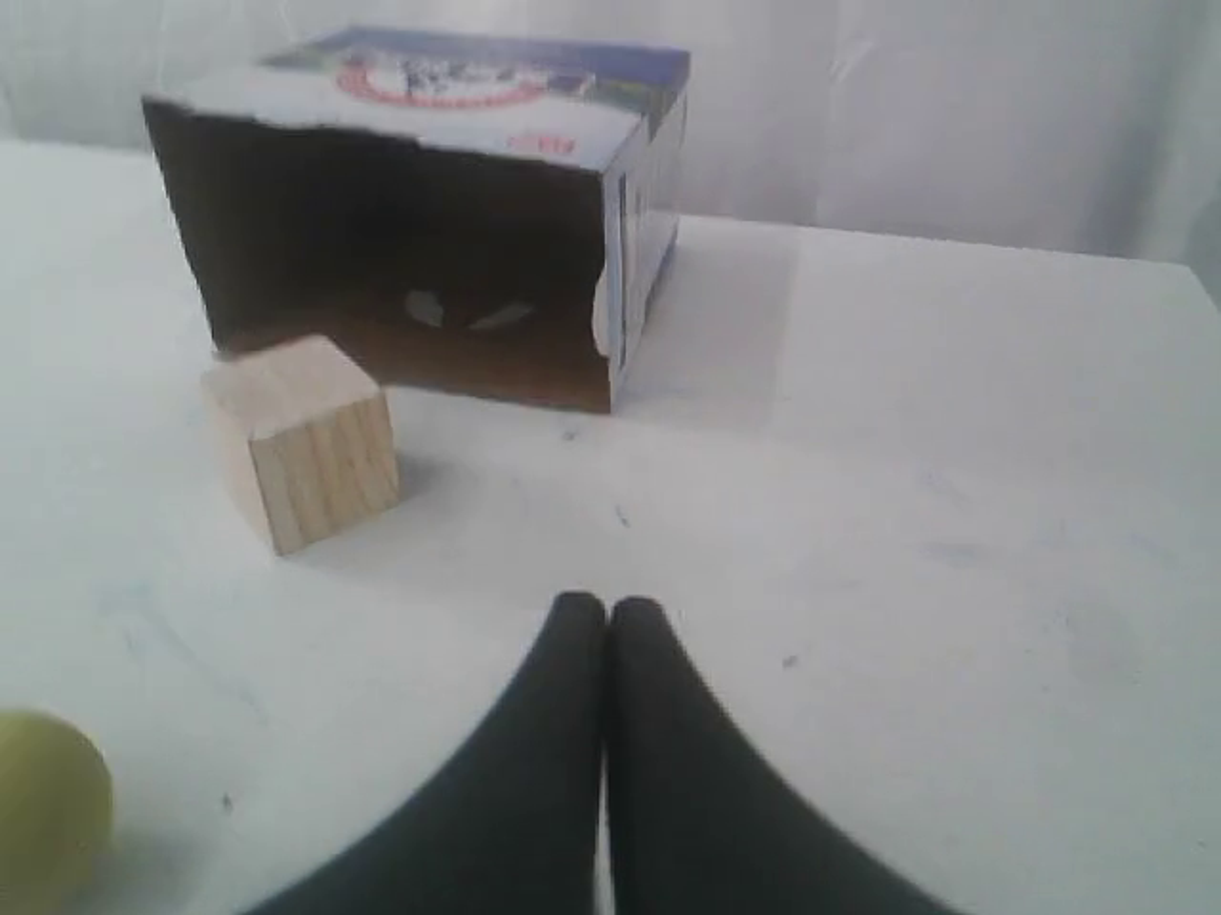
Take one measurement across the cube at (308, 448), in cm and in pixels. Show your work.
True span ≈ 8.7 cm
Edges: (275, 347), (335, 530)
Span in pixels = sqrt((335 - 275)^2 + (530 - 347)^2) = 193 px
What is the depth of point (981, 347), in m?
0.565
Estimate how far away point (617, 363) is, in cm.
49.7
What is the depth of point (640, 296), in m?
0.538
